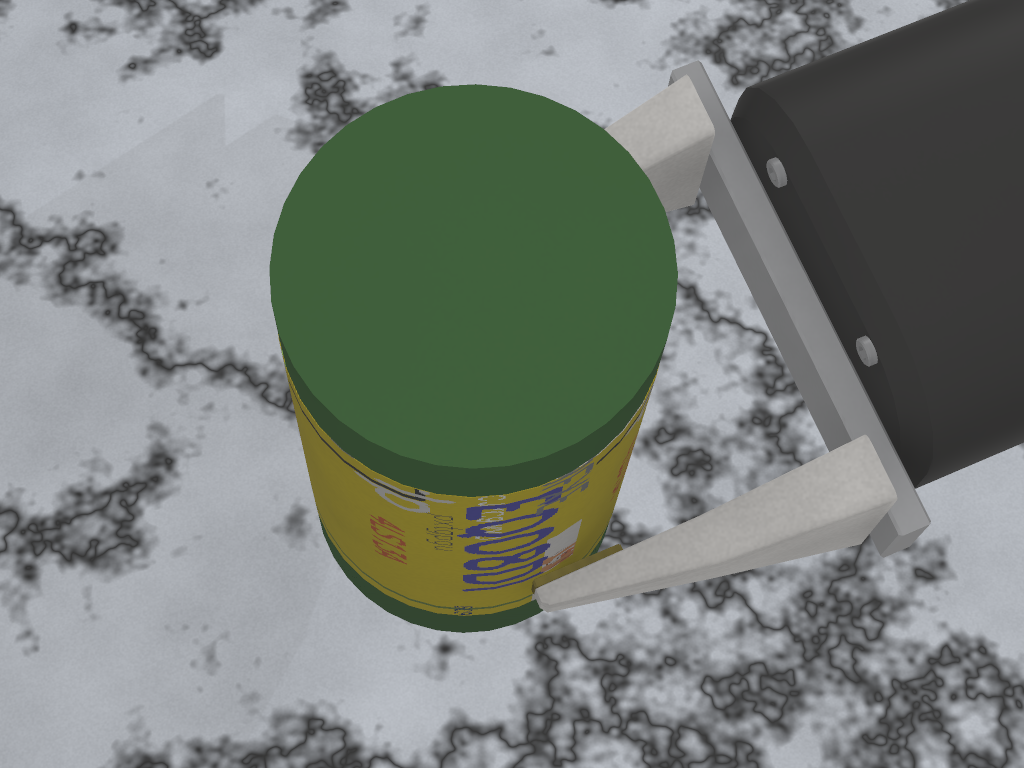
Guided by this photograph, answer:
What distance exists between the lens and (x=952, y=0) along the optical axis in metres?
0.677

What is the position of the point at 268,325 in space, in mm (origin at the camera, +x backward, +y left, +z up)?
(-611, 68, 16)

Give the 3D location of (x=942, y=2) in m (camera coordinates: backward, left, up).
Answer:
(-0.676, -0.134, 0.119)

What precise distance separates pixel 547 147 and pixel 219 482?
30.5cm

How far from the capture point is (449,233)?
0.957 feet

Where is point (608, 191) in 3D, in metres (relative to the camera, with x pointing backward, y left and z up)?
(-0.294, -0.013, 0.026)

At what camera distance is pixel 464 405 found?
28.5 centimetres

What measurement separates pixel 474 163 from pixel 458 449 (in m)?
0.040

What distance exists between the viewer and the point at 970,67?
363mm

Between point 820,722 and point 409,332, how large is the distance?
288mm

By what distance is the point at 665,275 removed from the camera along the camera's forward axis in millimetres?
291

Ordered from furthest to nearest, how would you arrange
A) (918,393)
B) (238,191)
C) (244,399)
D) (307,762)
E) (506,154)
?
(238,191), (244,399), (307,762), (918,393), (506,154)

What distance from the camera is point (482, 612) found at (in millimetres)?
374

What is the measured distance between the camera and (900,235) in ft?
1.158

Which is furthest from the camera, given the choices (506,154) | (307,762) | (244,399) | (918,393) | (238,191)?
(238,191)

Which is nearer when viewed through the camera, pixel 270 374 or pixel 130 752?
pixel 130 752

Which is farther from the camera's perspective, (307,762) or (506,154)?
(307,762)

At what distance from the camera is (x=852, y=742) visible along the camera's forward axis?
0.542m

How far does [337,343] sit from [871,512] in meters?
0.110

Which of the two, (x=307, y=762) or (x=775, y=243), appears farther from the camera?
(x=307, y=762)

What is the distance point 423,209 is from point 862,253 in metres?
0.091

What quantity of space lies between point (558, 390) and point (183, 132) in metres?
0.385

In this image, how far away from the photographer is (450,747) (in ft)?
1.777
